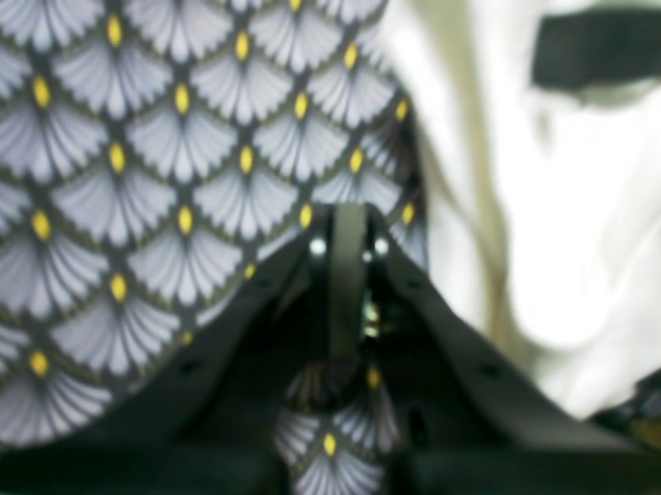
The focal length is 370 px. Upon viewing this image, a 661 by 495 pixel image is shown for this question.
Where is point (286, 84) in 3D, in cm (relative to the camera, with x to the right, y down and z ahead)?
(-1.5, -5.6, 12.9)

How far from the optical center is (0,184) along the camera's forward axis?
4.20 inches

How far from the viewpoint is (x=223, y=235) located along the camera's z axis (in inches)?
4.75

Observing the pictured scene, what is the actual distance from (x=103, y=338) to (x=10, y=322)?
0.079 feet

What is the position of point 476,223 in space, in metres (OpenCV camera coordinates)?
(0.049, -0.008, 0.125)

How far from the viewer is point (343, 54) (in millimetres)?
135

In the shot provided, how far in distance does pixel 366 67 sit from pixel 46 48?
0.100 meters

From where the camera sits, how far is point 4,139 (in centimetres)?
10.8

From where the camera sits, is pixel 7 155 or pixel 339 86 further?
pixel 339 86

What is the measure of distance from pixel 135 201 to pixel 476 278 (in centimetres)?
11.3

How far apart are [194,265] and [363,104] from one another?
3.18 inches

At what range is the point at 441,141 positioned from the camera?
12.2 centimetres

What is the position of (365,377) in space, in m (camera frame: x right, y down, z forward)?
(0.012, 0.045, 0.129)

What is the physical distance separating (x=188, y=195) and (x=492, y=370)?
0.099 meters

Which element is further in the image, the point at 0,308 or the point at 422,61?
the point at 422,61

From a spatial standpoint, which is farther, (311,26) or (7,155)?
(311,26)

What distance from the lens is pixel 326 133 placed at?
0.431 feet

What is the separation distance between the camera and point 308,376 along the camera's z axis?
0.409 feet

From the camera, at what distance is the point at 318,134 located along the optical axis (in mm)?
131

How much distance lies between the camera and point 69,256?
0.360ft
